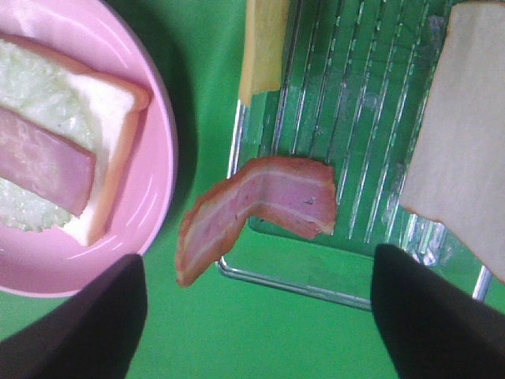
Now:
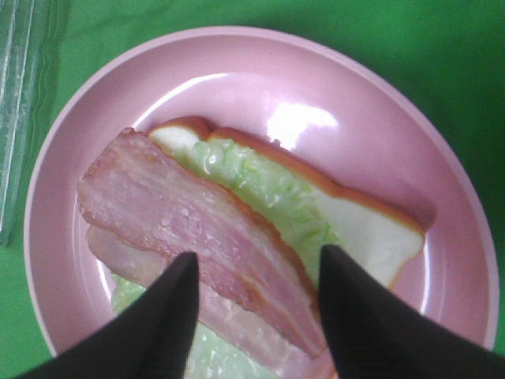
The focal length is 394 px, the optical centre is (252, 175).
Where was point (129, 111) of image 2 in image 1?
out of view
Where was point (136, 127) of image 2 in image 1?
out of view
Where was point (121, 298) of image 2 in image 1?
out of view
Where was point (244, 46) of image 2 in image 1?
out of view
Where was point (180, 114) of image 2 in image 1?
out of view
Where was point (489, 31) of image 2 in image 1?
out of view
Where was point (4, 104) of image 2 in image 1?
out of view
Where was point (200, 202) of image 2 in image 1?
out of view
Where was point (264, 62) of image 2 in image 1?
out of view
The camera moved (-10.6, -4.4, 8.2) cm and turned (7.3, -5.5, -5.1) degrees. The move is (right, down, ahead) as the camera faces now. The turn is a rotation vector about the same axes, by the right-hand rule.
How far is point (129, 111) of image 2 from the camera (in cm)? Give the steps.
In image 1: out of view, so can't triangulate
Depth ≈ 19.4 cm
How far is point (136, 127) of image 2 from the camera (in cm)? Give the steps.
In image 1: out of view, so can't triangulate
Depth ≈ 19.8 cm
